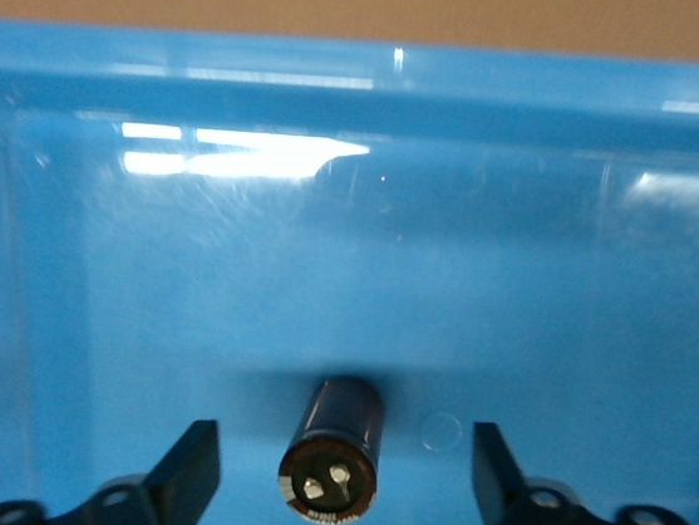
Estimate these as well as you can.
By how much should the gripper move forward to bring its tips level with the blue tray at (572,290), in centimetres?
1.2 centimetres
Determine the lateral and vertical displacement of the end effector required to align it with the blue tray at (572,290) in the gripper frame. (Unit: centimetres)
right 8.0 centimetres / up 5.4 centimetres
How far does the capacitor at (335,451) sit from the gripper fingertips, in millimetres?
31 millimetres
